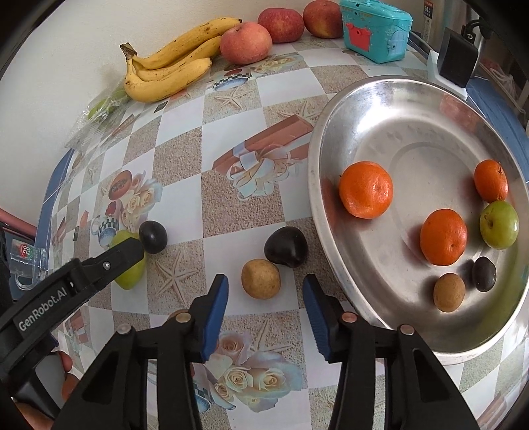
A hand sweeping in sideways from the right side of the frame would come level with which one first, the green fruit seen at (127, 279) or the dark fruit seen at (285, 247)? The dark fruit.
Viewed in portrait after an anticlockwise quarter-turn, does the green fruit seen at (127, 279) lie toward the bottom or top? Bottom.
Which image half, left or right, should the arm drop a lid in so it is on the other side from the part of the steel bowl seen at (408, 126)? Left.
